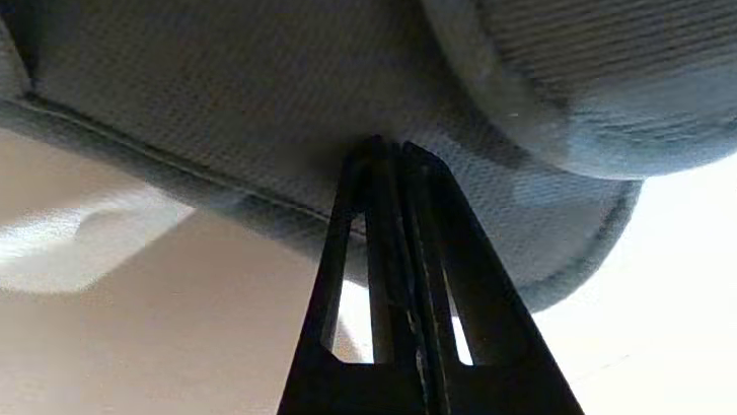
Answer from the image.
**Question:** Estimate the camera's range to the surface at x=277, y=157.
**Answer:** 15.4 cm

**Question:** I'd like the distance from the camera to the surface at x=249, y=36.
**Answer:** 14.8 cm

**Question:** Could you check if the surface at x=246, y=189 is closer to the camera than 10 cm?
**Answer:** no

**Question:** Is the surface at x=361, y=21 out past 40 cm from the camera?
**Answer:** no

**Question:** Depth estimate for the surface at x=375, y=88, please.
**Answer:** 15.5 cm

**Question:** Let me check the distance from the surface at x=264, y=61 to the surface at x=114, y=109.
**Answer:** 3.6 cm

